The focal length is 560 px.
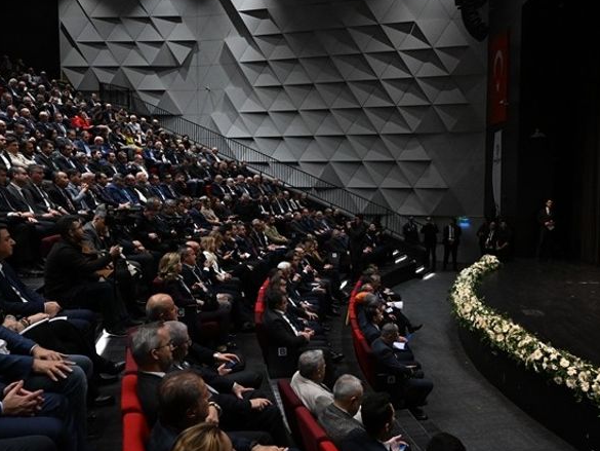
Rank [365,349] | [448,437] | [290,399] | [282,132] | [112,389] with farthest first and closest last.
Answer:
[282,132] → [365,349] → [112,389] → [290,399] → [448,437]

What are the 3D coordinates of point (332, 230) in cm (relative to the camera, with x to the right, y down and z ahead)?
(83, 12, 1351)

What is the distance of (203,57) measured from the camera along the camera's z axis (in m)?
18.0

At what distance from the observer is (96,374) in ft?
13.6

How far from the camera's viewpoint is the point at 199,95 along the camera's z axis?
1816 cm

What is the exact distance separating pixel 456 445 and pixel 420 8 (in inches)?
609

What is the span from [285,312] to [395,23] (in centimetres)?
1247

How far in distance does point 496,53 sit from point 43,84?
452 inches

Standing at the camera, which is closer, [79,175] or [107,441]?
[107,441]

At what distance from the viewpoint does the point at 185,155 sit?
14827 mm

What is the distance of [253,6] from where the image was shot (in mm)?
17198

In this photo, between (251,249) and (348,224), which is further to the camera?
(348,224)

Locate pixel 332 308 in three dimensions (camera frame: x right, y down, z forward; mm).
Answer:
(562, 1345, 9119)

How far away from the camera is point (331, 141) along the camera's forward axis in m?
17.4

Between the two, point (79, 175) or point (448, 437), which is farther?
point (79, 175)

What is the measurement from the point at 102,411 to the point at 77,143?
8.75 metres

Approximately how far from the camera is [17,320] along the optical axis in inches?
152

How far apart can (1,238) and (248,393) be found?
193 centimetres

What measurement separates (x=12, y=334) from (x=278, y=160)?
14.9 m

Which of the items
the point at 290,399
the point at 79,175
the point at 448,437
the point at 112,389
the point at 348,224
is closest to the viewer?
the point at 448,437

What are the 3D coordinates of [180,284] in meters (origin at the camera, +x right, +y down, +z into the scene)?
(-1.13, 0.56, 5.53)

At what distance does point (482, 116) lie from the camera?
1579cm

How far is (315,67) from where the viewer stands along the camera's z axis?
17.1 metres
